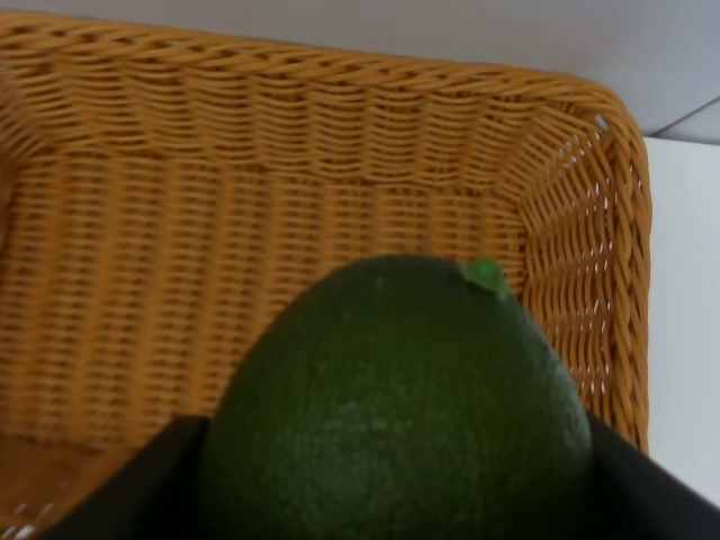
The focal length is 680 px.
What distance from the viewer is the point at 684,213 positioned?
0.366 metres

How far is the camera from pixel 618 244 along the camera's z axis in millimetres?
293

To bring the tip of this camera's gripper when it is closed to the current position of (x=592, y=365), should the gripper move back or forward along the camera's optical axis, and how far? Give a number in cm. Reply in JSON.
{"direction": "forward", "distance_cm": 17.9}

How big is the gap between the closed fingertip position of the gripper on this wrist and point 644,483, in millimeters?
42

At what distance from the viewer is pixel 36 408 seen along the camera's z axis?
12.76 inches

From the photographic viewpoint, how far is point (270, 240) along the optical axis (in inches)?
13.62

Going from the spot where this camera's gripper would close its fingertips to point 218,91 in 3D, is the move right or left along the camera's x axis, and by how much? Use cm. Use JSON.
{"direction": "left", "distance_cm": 6.9}

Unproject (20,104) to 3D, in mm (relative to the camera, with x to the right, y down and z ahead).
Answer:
(-158, -80, 319)

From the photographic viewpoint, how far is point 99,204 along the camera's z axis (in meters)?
0.342

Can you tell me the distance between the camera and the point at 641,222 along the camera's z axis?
0.294 m

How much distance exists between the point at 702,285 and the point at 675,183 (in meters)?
0.056

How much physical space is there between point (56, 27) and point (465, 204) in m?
0.208

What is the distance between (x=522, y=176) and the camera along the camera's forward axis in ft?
1.156

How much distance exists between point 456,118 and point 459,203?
0.170 ft

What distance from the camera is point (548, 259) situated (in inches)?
13.57

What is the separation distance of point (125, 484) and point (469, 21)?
25.4 cm

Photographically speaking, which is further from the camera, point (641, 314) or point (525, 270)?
point (525, 270)

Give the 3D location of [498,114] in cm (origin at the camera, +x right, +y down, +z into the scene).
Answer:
(6.5, -7.5, 31.8)

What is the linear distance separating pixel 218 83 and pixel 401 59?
8.3 cm

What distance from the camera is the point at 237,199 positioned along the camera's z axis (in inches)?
13.72

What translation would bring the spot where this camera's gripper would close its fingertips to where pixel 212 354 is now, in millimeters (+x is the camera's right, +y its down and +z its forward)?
(-78, 9, 216)

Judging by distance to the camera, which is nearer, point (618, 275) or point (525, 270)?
point (618, 275)

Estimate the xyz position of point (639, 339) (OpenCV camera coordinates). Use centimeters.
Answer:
(11.6, 2.7, 28.3)

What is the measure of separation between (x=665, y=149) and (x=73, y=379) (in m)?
0.330
